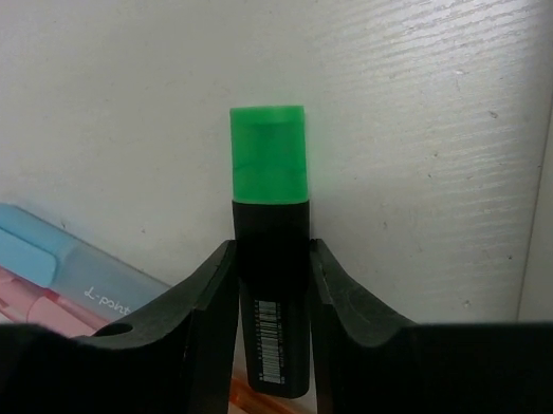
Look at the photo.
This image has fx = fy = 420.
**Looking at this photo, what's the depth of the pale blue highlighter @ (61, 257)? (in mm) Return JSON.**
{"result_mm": 168}

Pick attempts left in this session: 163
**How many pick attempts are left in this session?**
There are 163 pick attempts left.

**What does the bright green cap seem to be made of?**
It seems to be made of plastic.

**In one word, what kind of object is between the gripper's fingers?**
Highlighter

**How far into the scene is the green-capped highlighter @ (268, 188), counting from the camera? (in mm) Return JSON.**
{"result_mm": 134}

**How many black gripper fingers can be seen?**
There are two black gripper fingers.

